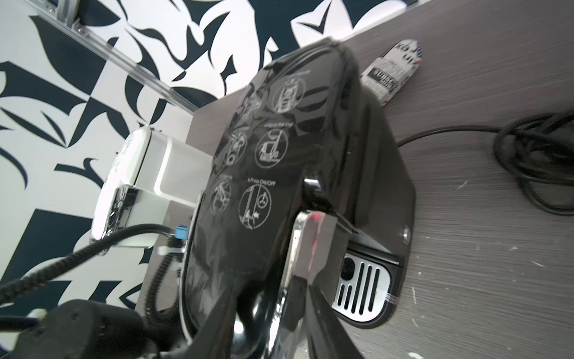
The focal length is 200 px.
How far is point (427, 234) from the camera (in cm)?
24.0
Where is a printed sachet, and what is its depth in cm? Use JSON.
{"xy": [394, 71], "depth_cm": 28.6}
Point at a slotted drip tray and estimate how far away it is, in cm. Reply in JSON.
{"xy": [360, 289], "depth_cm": 25.2}
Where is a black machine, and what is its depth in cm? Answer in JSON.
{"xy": [264, 186], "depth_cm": 11.1}
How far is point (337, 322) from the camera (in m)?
0.069
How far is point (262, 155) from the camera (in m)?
0.126
